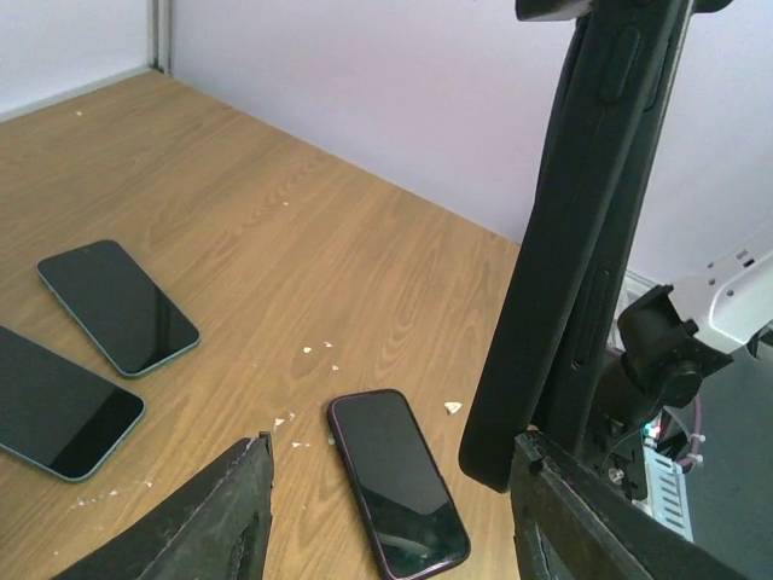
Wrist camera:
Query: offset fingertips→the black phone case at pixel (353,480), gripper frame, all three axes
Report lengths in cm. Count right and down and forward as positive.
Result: [-2.5, +21.4, +19.6]
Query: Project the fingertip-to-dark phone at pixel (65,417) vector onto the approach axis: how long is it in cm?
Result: 18.8
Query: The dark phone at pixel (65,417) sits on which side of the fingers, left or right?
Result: left
